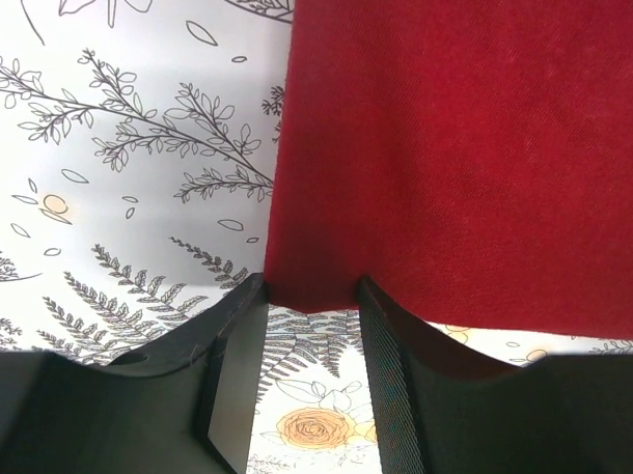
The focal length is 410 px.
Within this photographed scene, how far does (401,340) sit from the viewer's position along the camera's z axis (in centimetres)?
8.6

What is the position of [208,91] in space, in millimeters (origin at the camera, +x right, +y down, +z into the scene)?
(-30, -41, 113)

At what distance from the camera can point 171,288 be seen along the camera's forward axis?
0.155 meters

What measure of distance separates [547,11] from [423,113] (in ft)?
0.115

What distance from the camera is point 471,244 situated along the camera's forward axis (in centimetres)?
13.0

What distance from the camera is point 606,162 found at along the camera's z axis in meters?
0.115

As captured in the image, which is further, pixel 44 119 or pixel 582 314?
pixel 582 314

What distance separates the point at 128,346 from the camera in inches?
6.80

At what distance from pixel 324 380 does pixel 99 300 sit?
10.2 centimetres

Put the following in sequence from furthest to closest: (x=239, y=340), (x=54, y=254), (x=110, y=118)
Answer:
(x=54, y=254), (x=110, y=118), (x=239, y=340)

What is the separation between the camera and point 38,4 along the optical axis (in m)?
0.101

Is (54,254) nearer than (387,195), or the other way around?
(387,195)

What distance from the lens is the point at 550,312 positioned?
0.490 ft

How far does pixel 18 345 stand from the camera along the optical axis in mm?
172

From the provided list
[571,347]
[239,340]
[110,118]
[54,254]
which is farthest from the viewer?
[571,347]

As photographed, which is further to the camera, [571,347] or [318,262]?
[571,347]

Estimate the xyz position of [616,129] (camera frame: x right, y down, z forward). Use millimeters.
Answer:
(81, -29, 109)

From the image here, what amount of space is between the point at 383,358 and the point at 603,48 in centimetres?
9.2

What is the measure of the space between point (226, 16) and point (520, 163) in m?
0.089

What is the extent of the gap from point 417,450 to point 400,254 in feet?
0.241

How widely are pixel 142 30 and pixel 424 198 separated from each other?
0.294ft

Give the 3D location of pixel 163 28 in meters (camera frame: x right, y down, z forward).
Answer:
(-0.040, -0.054, 0.104)

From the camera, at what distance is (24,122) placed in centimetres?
11.8
